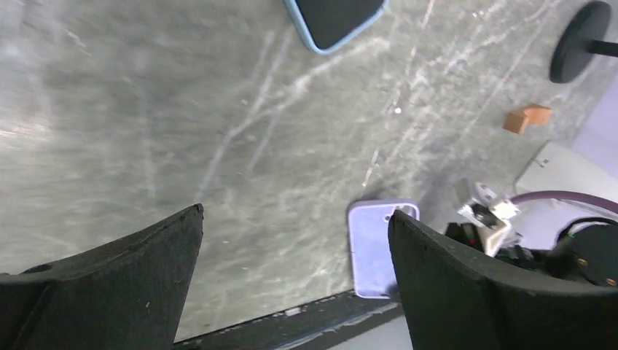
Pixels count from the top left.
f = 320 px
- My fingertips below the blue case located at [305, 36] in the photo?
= yes
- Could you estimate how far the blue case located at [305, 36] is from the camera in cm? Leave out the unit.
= 21.8
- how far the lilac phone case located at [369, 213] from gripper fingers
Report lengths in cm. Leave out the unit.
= 23.7
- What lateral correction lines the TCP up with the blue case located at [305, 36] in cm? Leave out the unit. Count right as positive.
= 0.3
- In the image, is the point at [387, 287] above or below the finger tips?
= below
